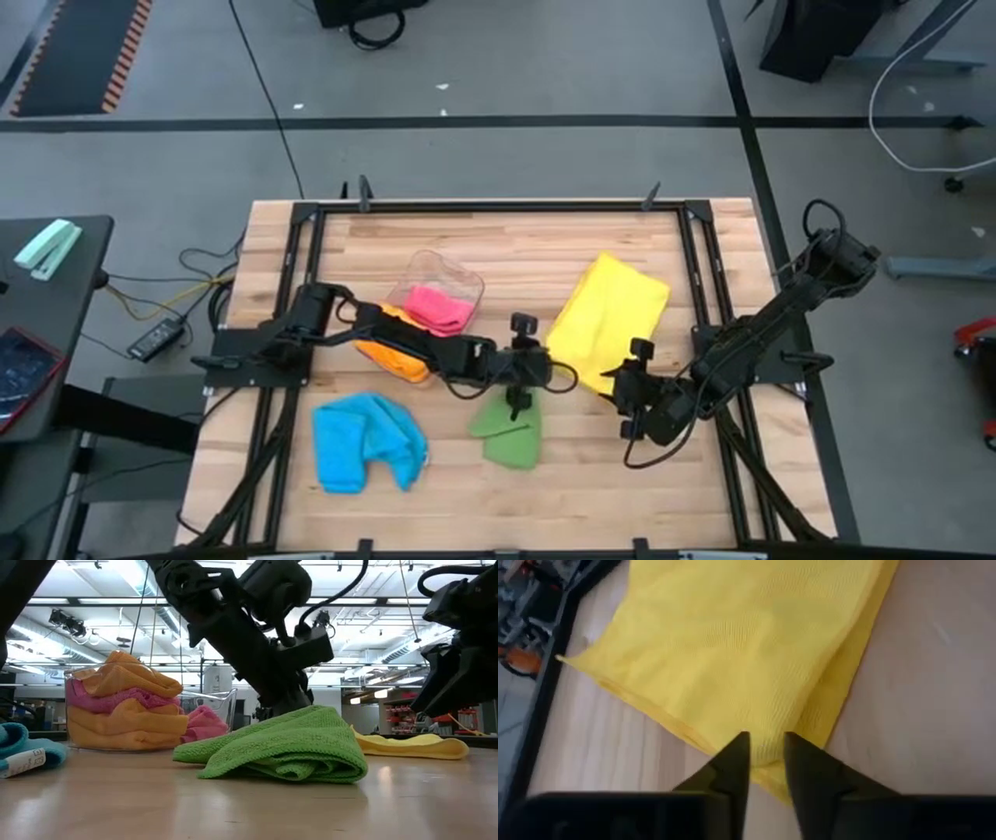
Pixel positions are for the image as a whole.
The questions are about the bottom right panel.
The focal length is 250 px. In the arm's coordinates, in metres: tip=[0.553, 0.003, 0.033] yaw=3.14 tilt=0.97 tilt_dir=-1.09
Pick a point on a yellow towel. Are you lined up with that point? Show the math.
Yellow towel: at (747, 652)
Spot straight below the gripper: (795, 757)
Offset right in the image ≈ -0.023 m
Offset up in the image ≈ 0.070 m
Image right, in the arm's axes = (cos(yaw), sin(yaw)) = (cos(3.14), sin(3.14)) = (-1.000, 0.002)
Image up, in the arm's axes = (-sin(yaw), cos(yaw)) = (-0.002, -1.000)
Move = offset right × image right + offset up × image up = -0.023 × (-1.000, 0.002) + 0.070 × (-0.002, -1.000) = (0.023, -0.070) m
New position = tip + move = (0.553, 0.003) + (0.023, -0.070) = (0.576, -0.067) m
Distance to move = √(0.023² + (-0.070)²) = 0.074 m
Lined up (within 0.02 m)? 0.074 ≥ 0.02, so no
